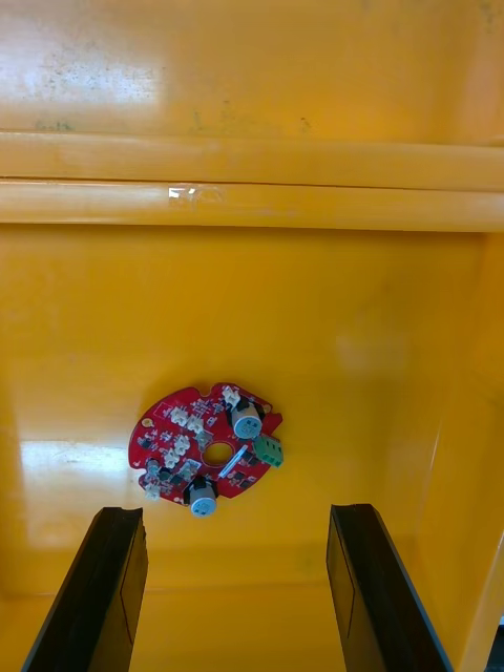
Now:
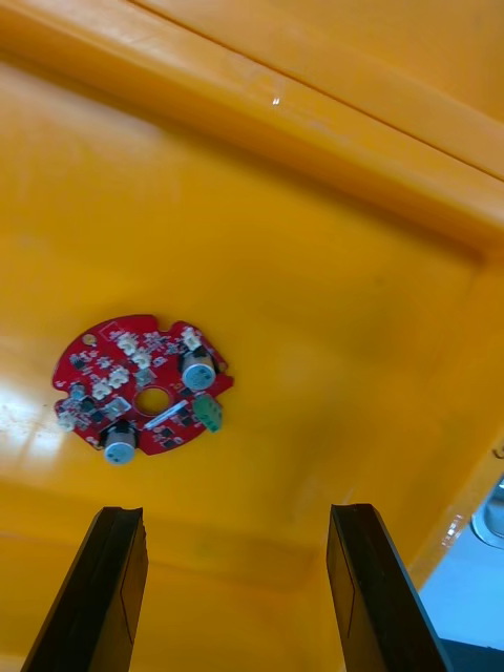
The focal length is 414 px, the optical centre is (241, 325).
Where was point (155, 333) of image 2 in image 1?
[199, 400]
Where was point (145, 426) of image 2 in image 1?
[219, 476]
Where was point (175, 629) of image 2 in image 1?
[303, 641]
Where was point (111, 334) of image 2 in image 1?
[164, 412]
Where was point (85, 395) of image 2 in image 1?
[160, 467]
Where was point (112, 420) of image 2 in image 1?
[189, 480]
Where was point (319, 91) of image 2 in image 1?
[256, 185]
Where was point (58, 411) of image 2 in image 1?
[142, 485]
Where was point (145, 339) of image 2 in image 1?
[193, 407]
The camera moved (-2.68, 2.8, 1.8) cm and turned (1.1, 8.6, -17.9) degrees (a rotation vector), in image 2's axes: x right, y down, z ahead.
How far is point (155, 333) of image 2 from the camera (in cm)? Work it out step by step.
In image 1: (199, 400)
Lens distortion: small
With the camera's turn undone = (199, 400) rotated by (-1.1, -8.6, 17.9) degrees = (112, 384)
Parallax in y = 384 - 333 = 51 px
Pixels from centre = 384 - 325 = 59 px
Depth = (focal length · move down - pixels from centre · move ahead) / parallax = (414 · 2.8 - 59 · 1.8) / 51 = (1159.2 - 106.2) / 51 = 1053 / 51 = 20.6 cm
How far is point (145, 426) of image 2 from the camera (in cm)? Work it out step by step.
In image 1: (219, 476)
Lens distortion: small
With the camera's turn undone = (219, 476) rotated by (-1.1, -8.6, 17.9) degrees = (108, 465)
Parallax in y = 465 - 426 = 39 px
Pixels from centre = 465 - 325 = 140 px
Depth = (focal length · move down - pixels from centre · move ahead) / parallax = (414 · 2.8 - 140 · 1.8) / 39 = (1159.2 - 252) / 39 = 907.2 / 39 = 23.3 cm
